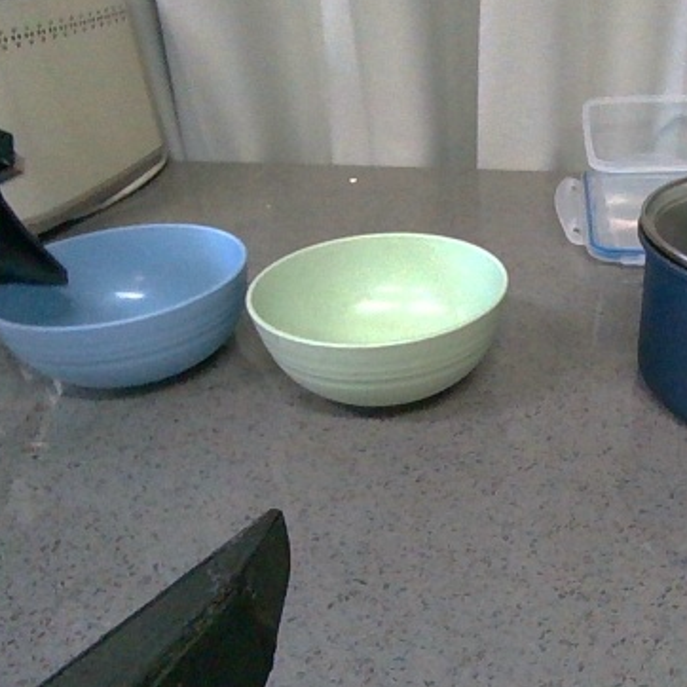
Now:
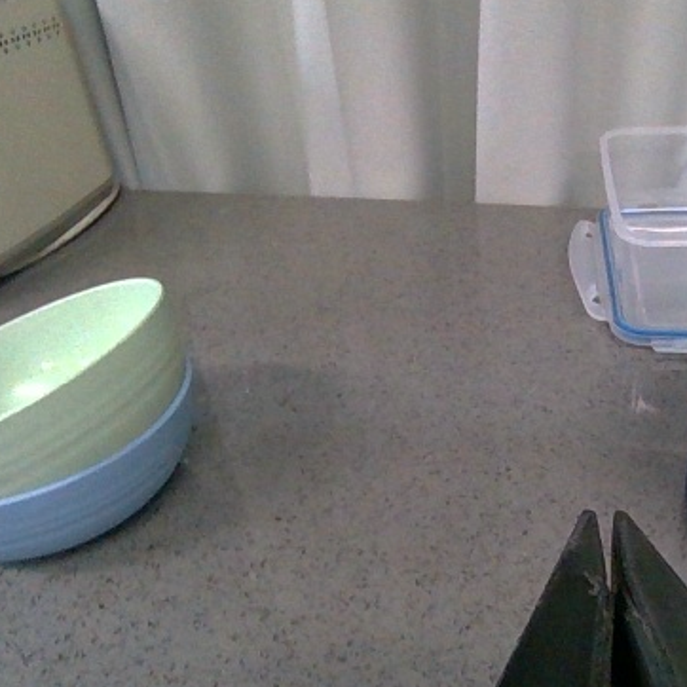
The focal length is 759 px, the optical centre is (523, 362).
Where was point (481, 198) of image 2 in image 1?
[482, 164]
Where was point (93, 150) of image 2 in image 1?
[147, 121]
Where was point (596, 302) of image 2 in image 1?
[576, 232]
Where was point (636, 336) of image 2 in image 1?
[608, 254]
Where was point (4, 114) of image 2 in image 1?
[79, 81]
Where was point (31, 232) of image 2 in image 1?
[96, 184]
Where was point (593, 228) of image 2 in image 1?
[577, 183]
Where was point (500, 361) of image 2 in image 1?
hidden
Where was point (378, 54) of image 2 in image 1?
[394, 36]
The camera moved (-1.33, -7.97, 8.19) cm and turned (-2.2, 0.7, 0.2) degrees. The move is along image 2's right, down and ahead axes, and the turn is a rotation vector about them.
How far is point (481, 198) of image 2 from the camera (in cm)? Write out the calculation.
In image 1: (482, 164)
Lens distortion: small
Without the rotation = (482, 164) rotated by (2.2, -0.7, -0.2) degrees = (471, 133)
Disparity in y = 133 − 198 = -65 px
Pixels from centre = 133 − 362 = -229 px
Depth = (focal length × move down − pixels from centre × move ahead) / disparity = (759 × (-7.97) − (-229) × 8.19) / (-65) = (-6049.23 − (-1875.51)) / (-65) = -4173.72 / (-65) = 64.2 cm
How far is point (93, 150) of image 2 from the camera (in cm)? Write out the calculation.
In image 1: (147, 121)
Lens distortion: small
Without the rotation = (147, 121) rotated by (2.2, -0.7, -0.2) degrees = (129, 88)
Disparity in y = 88 − 150 = -62 px
Pixels from centre = 88 − 362 = -274 px
Depth = (focal length × move down − pixels from centre × move ahead) / disparity = (759 × (-7.97) − (-274) × 8.19) / (-62) = (-6049.23 − (-2244.06)) / (-62) = -3805.17 / (-62) = 61.4 cm
